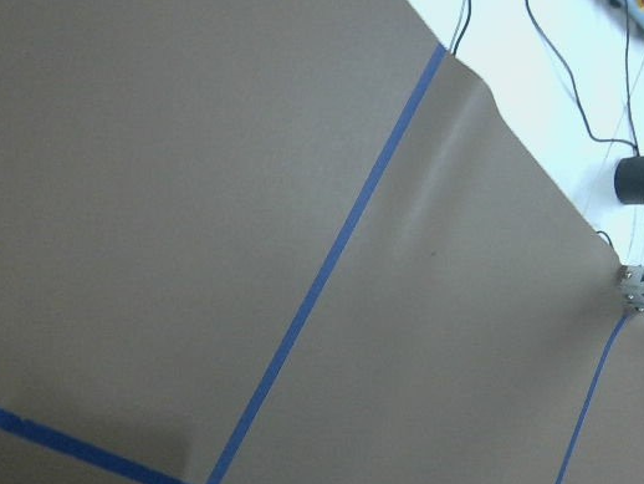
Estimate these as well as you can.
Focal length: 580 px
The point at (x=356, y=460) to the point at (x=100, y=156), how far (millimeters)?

About 302 mm

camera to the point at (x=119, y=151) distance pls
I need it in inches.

About 14.0 in

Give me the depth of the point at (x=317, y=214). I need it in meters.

About 0.436 m

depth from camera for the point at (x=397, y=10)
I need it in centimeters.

About 47.2 cm

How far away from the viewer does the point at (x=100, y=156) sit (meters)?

About 0.348 m

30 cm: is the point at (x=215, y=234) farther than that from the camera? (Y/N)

Y

